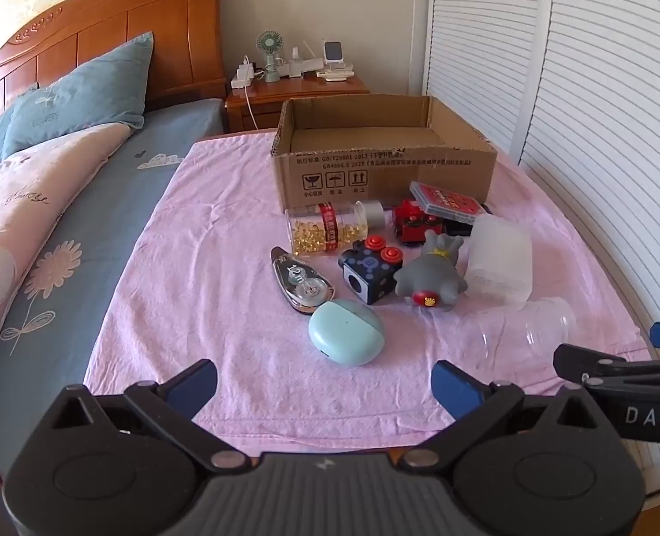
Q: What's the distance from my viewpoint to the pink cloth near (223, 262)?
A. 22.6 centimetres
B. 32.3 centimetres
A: B.
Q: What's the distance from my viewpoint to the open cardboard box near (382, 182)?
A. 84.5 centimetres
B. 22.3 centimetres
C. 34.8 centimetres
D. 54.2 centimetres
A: C.
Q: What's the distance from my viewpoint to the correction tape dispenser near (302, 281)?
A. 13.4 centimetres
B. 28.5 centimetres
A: B.
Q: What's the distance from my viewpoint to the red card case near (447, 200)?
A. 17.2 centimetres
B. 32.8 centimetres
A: B.
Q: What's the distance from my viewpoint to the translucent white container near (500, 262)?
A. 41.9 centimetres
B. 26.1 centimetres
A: B.
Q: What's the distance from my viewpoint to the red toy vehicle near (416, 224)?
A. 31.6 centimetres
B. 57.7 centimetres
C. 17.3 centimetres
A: A.
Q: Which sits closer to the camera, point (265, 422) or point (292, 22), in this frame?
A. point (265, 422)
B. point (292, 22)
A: A.
